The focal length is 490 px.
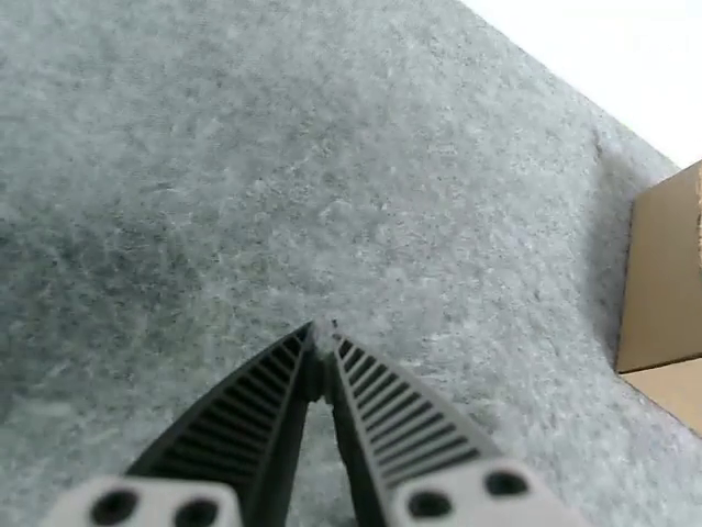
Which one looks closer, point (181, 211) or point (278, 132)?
point (181, 211)

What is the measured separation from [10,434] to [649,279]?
0.314 meters

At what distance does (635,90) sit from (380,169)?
0.812 feet

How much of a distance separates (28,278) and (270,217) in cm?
8.9

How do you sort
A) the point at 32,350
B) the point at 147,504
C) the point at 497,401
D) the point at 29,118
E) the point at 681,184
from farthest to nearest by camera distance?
the point at 681,184 → the point at 497,401 → the point at 29,118 → the point at 32,350 → the point at 147,504

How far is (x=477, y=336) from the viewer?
9.22 inches

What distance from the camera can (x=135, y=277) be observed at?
17.5 centimetres

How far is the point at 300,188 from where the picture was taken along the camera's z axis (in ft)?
0.735

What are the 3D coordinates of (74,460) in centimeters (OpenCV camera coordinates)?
(-8.1, 5.8, 14.5)

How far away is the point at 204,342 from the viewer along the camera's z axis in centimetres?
17.6

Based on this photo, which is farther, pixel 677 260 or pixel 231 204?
pixel 677 260

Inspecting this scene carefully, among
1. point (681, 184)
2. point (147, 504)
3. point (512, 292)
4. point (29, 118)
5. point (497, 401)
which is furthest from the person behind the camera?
point (681, 184)

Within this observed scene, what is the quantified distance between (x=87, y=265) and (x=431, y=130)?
193mm

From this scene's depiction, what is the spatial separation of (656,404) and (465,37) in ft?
0.849

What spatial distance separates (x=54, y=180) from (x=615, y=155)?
0.360 m

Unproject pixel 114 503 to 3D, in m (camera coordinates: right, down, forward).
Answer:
(-0.033, 0.034, 0.070)

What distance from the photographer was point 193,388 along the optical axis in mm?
168

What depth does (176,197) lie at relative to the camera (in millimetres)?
195

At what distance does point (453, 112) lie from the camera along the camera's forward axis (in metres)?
0.300

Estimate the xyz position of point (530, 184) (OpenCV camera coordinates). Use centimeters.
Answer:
(11.0, -4.8, 30.4)

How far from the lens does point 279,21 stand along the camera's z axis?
0.264m

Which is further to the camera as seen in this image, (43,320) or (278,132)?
(278,132)

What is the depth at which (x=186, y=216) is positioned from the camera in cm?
19.3
